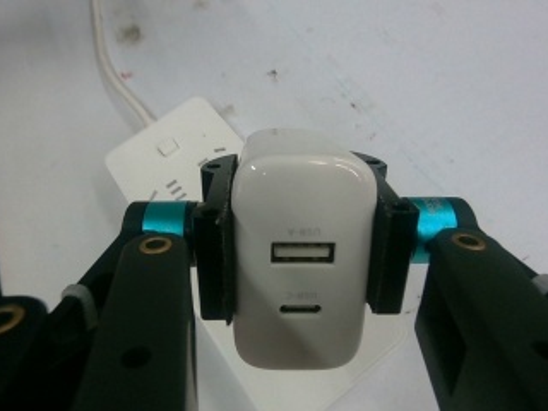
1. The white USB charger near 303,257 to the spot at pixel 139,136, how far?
approximately 21.3 cm
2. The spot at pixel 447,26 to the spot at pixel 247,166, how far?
approximately 30.9 cm
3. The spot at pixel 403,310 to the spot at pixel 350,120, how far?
approximately 14.3 cm
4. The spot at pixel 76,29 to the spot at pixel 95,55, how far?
approximately 5.1 cm
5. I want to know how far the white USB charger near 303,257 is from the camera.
approximately 9.1 cm
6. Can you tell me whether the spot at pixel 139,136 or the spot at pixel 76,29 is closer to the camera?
the spot at pixel 139,136
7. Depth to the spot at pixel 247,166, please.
approximately 8.5 cm
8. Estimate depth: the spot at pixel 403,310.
approximately 22.4 cm
